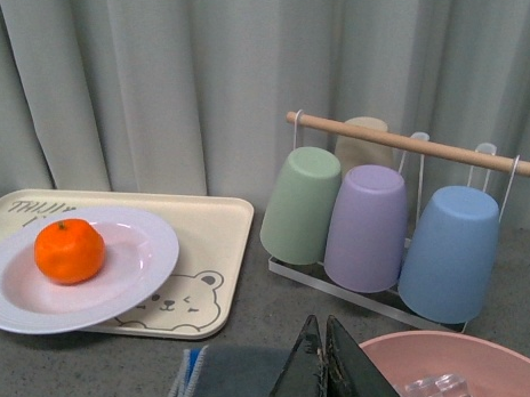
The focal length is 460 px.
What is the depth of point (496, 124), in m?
0.56
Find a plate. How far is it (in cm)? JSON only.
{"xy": [14, 297], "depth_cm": 47.7}
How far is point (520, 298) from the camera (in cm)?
51.2
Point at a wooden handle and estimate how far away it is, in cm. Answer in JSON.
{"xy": [502, 163], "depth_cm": 40.4}
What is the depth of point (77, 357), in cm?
44.0
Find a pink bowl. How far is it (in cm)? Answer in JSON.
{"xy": [508, 382], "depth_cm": 32.2}
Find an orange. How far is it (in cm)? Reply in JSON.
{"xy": [67, 248], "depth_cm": 49.5}
